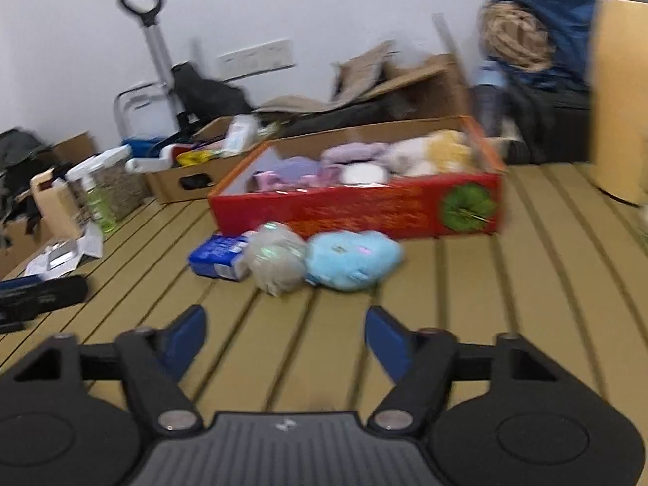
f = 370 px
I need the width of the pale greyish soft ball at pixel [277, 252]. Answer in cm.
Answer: 6.4 cm
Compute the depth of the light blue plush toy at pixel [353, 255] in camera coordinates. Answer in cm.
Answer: 32.4 cm
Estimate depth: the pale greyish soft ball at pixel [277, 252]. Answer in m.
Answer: 0.330 m
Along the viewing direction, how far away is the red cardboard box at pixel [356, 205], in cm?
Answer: 37.1 cm
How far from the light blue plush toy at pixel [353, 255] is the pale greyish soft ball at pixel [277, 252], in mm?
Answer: 69 mm
